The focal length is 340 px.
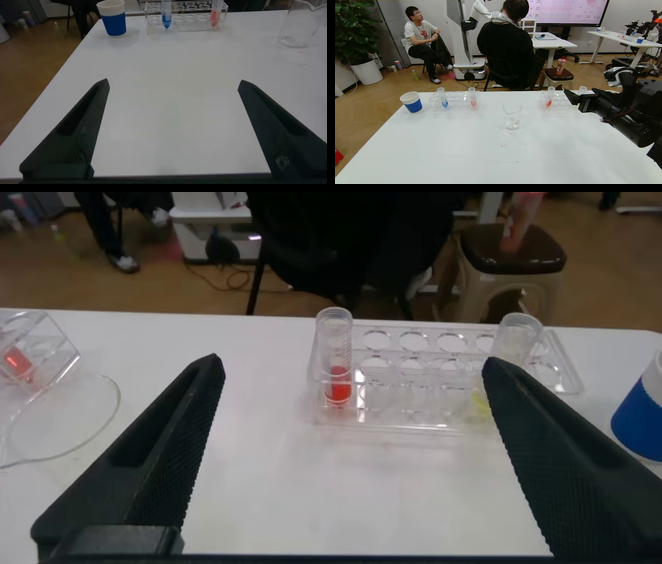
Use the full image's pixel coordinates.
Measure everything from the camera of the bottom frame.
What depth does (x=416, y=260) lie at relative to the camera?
0.985 meters

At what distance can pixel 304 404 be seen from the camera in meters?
0.374

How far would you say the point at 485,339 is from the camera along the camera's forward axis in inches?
13.14

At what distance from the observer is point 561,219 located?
88.31 inches

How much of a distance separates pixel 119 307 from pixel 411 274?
1566mm

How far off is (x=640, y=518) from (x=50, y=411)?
339 mm

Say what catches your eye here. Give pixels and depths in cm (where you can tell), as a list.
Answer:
- blue-and-white paper cup (640, 413): 29.0 cm
- clear rack (446, 404)

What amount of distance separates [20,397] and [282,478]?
0.345 meters

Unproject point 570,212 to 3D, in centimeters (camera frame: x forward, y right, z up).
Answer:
(230.7, 168.0, 117.8)

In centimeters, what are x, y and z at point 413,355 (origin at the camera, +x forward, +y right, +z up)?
(32.6, 8.2, 2.5)

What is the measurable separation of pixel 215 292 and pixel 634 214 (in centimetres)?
277.6

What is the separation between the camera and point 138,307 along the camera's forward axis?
1.765 metres

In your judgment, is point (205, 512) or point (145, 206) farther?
point (145, 206)

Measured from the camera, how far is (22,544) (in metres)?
0.285

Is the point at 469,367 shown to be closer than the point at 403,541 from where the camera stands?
No

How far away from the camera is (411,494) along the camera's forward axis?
299 mm

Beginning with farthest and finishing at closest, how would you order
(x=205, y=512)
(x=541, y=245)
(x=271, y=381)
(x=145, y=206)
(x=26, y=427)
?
(x=145, y=206) → (x=541, y=245) → (x=271, y=381) → (x=205, y=512) → (x=26, y=427)

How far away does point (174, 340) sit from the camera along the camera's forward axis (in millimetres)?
455
